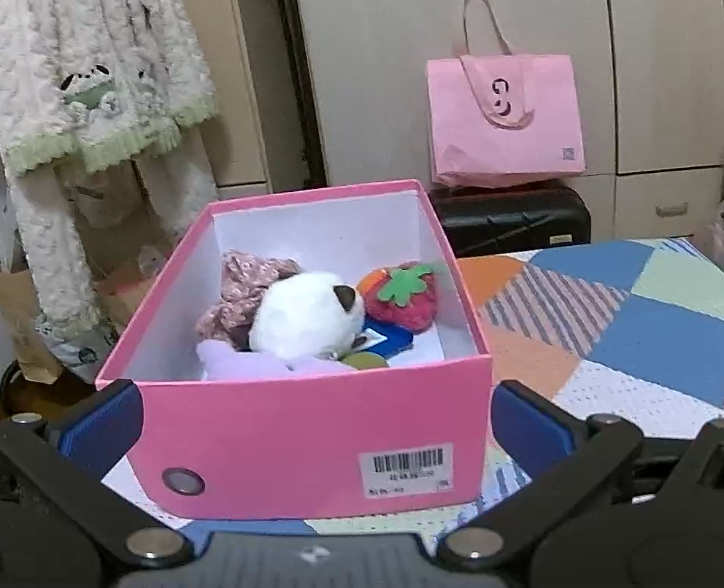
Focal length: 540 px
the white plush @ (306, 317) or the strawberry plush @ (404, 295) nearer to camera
The white plush
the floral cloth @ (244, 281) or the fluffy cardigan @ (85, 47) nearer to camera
The floral cloth
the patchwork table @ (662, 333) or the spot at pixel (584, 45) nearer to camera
The patchwork table @ (662, 333)
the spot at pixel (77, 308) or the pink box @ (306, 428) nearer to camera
The pink box @ (306, 428)
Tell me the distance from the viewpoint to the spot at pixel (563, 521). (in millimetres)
67 millimetres
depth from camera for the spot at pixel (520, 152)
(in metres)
1.026 metres
